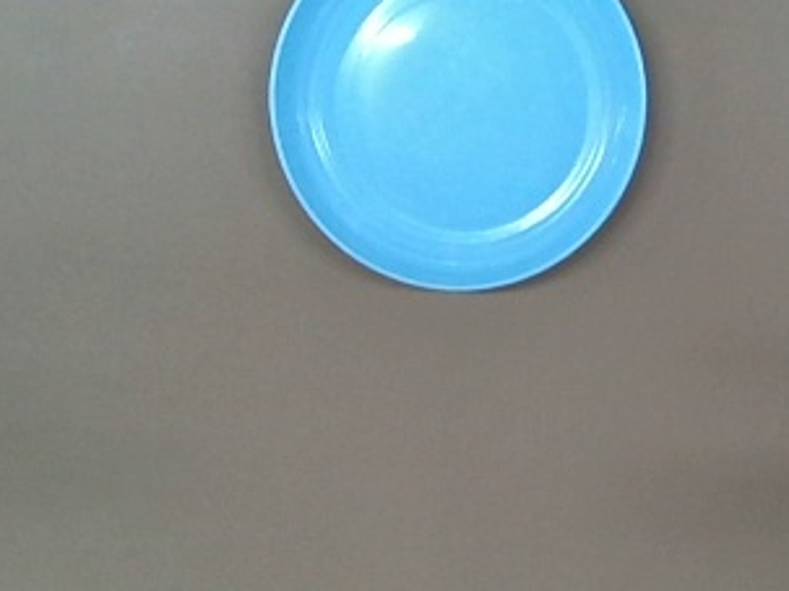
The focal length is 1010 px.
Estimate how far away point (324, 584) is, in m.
0.611
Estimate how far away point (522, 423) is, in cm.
58.6
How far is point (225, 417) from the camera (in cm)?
59.3
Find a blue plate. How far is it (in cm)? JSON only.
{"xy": [459, 76], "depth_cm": 54.5}
